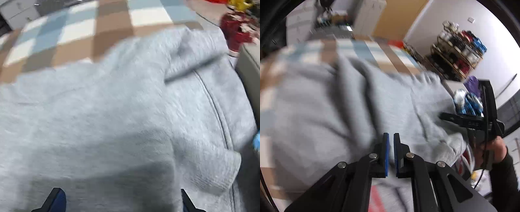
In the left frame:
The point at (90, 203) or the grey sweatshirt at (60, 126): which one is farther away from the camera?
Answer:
the grey sweatshirt at (60, 126)
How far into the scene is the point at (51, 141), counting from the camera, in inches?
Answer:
5 inches
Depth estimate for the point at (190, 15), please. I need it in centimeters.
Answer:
29 centimeters
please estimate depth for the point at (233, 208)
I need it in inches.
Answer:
4 inches
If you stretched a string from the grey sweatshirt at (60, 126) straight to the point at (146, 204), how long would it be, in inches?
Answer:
4 inches
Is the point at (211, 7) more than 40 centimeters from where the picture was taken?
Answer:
yes
